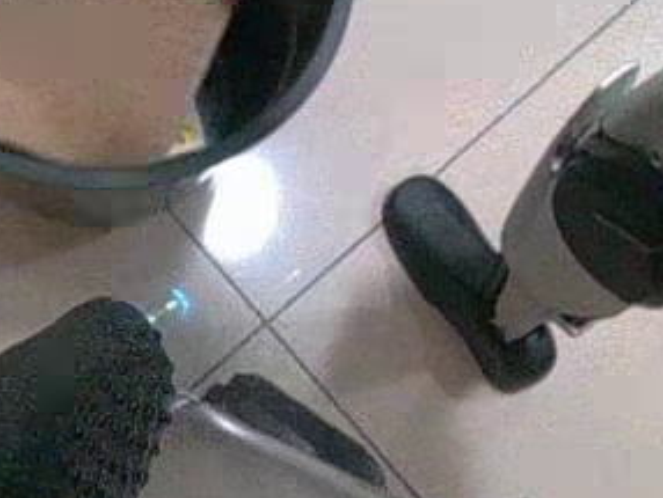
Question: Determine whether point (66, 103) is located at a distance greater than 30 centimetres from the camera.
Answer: Yep.

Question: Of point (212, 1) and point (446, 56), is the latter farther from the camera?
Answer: Yep.

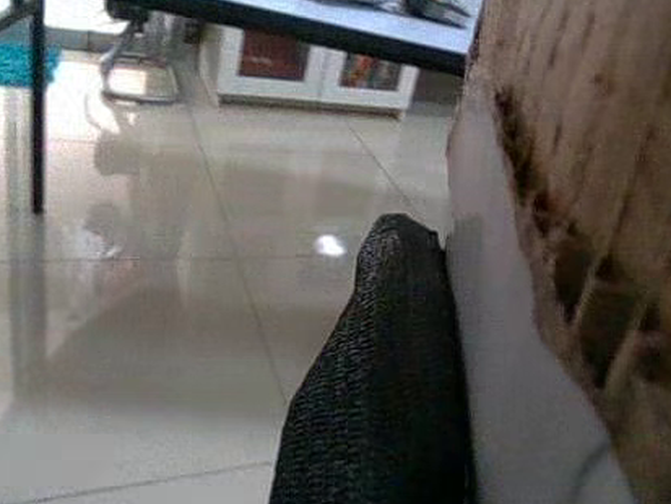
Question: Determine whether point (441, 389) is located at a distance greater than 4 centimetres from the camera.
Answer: Yep.

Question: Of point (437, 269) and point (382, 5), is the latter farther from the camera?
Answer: Yep.

